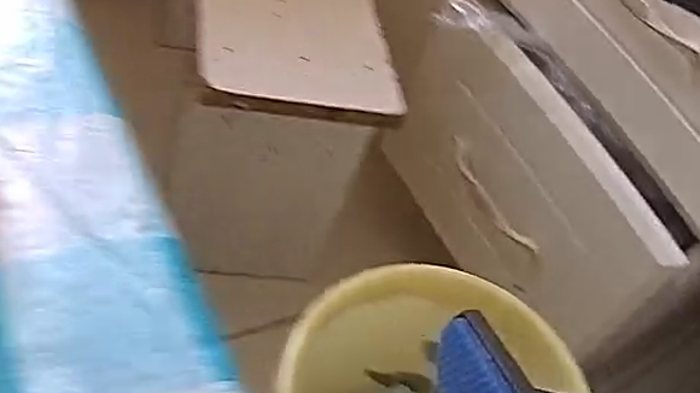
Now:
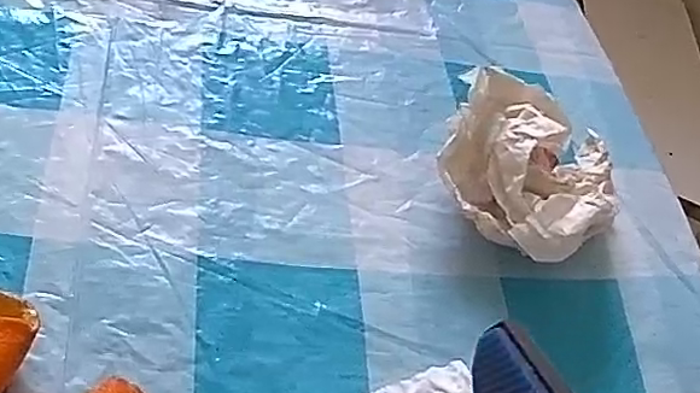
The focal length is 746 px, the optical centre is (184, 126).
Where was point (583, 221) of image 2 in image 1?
out of view
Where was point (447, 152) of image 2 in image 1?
out of view
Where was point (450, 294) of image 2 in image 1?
out of view
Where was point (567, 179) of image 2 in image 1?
out of view
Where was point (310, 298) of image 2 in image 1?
out of view
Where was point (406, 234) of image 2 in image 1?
out of view
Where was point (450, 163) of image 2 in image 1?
out of view
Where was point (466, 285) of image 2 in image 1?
out of view
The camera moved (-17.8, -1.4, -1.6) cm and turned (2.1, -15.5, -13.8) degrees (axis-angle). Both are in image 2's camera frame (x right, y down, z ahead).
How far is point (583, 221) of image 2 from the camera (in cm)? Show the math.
Same point in image 1: out of view, so can't triangulate
Estimated depth ≈ 22.1 cm
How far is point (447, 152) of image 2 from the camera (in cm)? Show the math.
Same point in image 1: out of view, so can't triangulate
Estimated depth ≈ 25.5 cm
